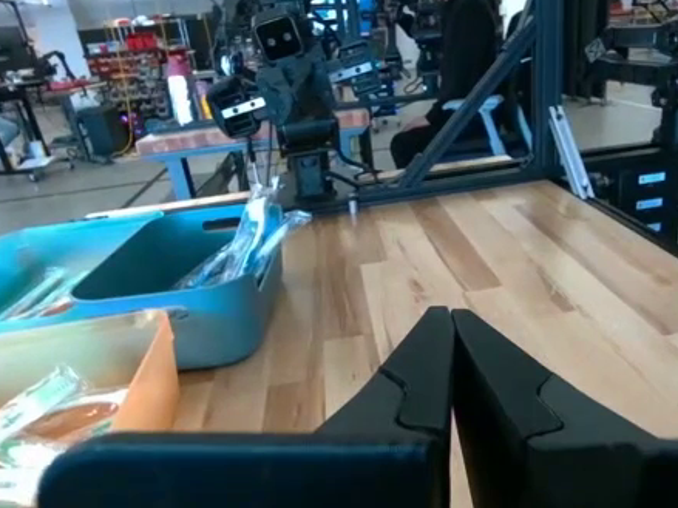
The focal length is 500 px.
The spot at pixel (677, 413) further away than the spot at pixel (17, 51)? No
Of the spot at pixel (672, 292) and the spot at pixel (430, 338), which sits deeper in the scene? spot at pixel (672, 292)
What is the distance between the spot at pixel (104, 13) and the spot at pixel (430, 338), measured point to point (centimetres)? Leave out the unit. 556.0
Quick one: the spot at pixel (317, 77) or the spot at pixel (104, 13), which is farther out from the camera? spot at pixel (104, 13)
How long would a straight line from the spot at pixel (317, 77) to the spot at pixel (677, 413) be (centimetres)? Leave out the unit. 45.0
